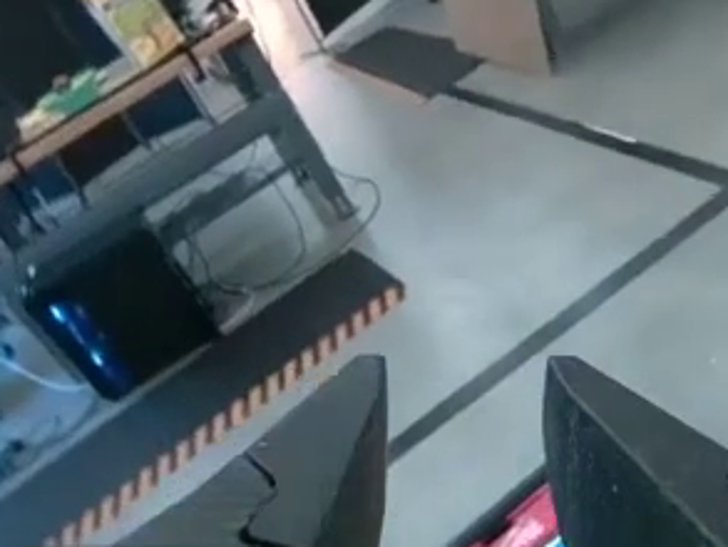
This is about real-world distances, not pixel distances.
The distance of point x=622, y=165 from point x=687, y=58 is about 2.3 feet.
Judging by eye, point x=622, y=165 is 8.5 feet from the camera.
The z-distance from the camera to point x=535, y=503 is 3.8 feet.
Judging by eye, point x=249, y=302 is 10.1 feet from the camera.
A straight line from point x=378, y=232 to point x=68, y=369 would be 4.1 feet long.
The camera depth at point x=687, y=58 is 9.8 feet.
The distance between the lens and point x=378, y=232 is 10.0 feet.
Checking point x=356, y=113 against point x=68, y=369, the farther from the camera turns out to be point x=356, y=113.
